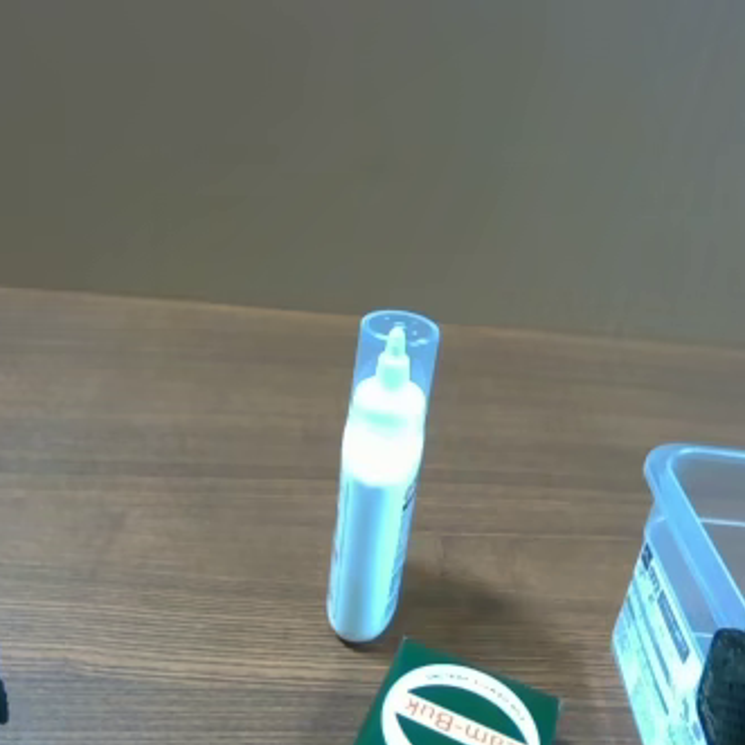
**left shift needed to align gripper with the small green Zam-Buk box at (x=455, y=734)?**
nope

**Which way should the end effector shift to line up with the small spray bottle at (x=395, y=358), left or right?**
right

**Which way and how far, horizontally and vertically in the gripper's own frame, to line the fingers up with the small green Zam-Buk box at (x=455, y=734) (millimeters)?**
right by 36 mm, down by 144 mm

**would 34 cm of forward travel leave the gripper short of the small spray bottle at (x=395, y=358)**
nope

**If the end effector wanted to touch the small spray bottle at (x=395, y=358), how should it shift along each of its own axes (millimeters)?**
right by 15 mm, down by 31 mm, forward by 181 mm

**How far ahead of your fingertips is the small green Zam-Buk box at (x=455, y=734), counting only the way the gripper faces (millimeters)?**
~109 mm

